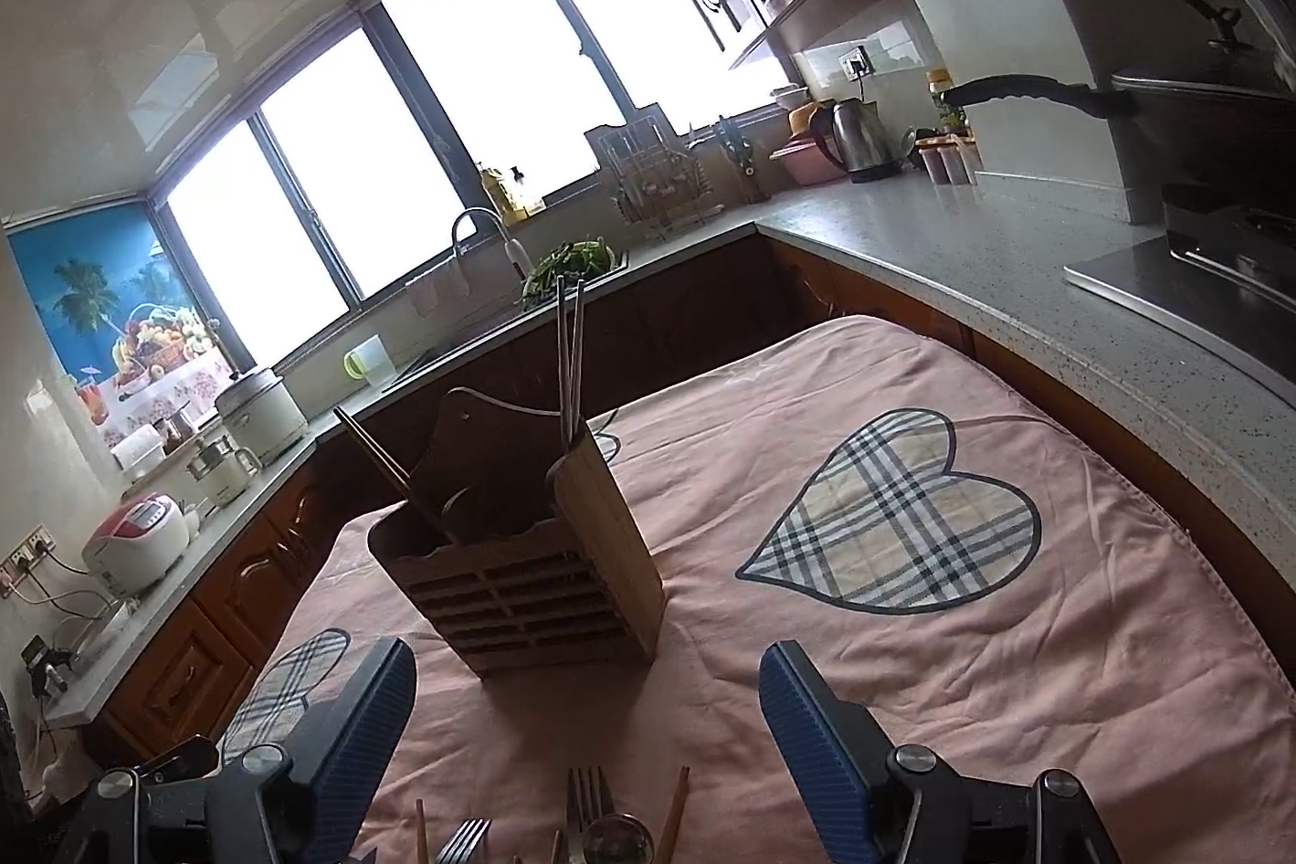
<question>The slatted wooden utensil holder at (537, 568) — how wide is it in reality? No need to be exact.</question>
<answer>The slatted wooden utensil holder at (537, 568) measures 0.19 meters across.</answer>
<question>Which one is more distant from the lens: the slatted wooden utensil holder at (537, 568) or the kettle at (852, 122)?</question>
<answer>Depth comparison of the slatted wooden utensil holder at (537, 568) and the kettle at (852, 122): the farther is the kettle.</answer>
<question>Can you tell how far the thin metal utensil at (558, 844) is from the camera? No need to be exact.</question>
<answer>The distance from the camera to the thin metal utensil at (558, 844) is 0.25 meters.</answer>
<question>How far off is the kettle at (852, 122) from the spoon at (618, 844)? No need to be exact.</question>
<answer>Taking depth into account, the spoon at (618, 844) and the kettle at (852, 122) are 1.54 meters apart.</answer>
